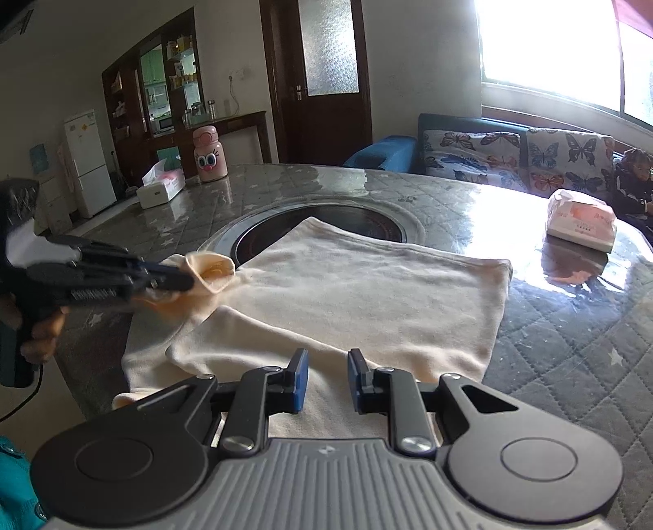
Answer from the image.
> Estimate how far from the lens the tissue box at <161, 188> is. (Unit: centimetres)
62.4 cm
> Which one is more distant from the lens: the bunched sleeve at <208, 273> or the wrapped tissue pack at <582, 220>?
The wrapped tissue pack
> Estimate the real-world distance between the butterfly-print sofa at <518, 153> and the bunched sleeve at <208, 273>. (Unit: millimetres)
1839 mm
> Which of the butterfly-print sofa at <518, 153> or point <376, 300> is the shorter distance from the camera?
Point <376, 300>
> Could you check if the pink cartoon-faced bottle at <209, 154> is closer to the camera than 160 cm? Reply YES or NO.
YES
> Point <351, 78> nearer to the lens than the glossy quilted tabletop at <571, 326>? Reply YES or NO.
NO
